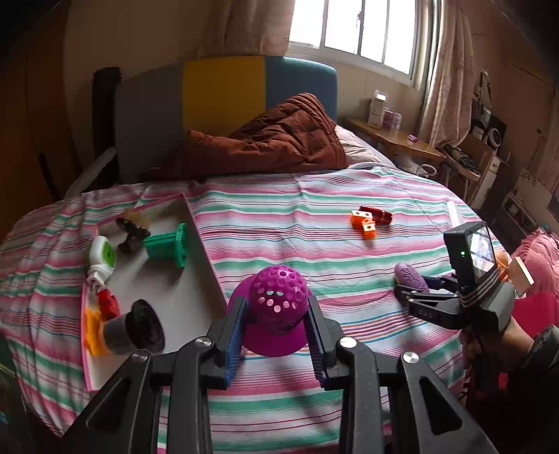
Input: Let me check the distance from the green spool at [168, 246] to the black cylinder at [138, 330]. Use millimeters. No need to be exact.
Output: About 133 mm.
Input: 70 mm: is the black cylinder at [138, 330] farther than that from the camera? (yes/no)
Output: Yes.
Input: Compute the depth of the magenta perforated ball toy at [278, 307] in camera coordinates. Use millimeters. No need to be exact.
Output: About 102 mm.
Input: Give me the range from the camera to the pink-rimmed white tray at [204, 258]. Use millimeters. No need to be exact.
Output: About 278 mm.
Input: Between the brown quilt at [276, 139] and the green spool at [168, 246], which is nearer the lens?
Output: The green spool.
